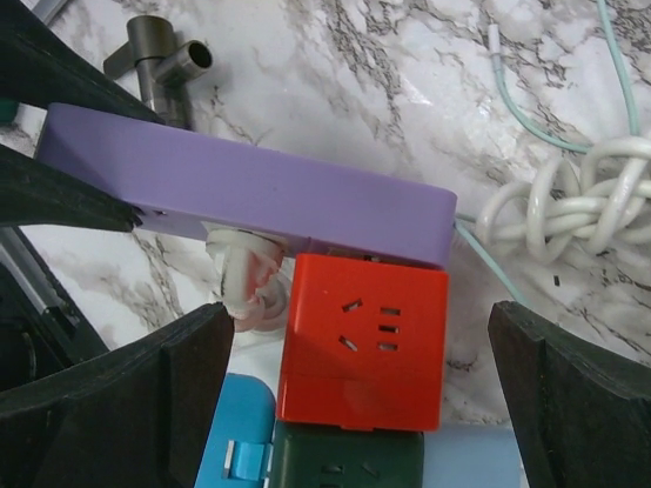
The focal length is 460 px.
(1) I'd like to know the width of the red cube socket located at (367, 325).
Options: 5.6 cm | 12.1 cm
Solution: 5.6 cm
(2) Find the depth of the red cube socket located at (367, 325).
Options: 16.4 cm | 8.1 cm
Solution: 16.4 cm
